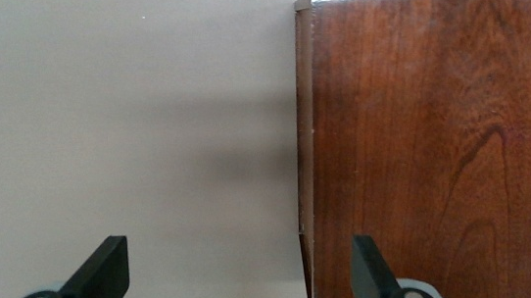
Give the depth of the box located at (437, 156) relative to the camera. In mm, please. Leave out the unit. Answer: 325
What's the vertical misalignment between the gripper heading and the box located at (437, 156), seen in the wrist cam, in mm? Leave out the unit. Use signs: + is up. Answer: 1
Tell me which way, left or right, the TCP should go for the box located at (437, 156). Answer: right
